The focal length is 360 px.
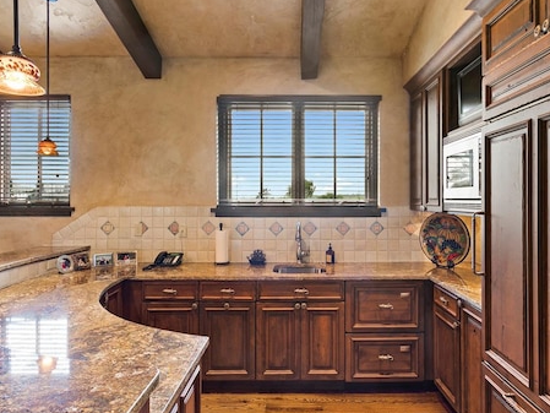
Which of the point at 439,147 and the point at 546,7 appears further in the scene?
the point at 439,147

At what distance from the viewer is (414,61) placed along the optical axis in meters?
2.98

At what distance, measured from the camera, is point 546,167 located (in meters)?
1.17

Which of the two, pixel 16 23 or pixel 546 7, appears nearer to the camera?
pixel 546 7

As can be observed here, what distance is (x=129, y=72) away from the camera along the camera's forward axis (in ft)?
11.5

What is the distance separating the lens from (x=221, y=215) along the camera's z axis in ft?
11.4

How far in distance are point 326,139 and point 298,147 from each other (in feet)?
0.92

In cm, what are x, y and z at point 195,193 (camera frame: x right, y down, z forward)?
(-74, -13, 349)

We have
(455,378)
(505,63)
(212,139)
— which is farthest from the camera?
(212,139)

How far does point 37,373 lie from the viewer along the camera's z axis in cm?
82

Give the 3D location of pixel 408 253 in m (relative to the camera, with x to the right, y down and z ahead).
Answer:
(1.26, 0.44, 3.32)

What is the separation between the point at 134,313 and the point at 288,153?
1.87 m

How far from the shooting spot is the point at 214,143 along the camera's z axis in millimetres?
3458

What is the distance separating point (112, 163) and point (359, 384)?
2.92 meters

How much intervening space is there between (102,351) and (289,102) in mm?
2658

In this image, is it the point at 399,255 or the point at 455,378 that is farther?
the point at 399,255

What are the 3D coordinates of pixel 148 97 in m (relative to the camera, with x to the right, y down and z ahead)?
(-1.17, -1.03, 3.50)

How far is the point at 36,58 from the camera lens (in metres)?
3.56

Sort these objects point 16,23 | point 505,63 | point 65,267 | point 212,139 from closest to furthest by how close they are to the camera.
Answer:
1. point 505,63
2. point 16,23
3. point 65,267
4. point 212,139

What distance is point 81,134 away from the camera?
3.55 metres

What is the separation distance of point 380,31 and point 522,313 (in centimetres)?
260

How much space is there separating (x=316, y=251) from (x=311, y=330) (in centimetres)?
79

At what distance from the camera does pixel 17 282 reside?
257 cm
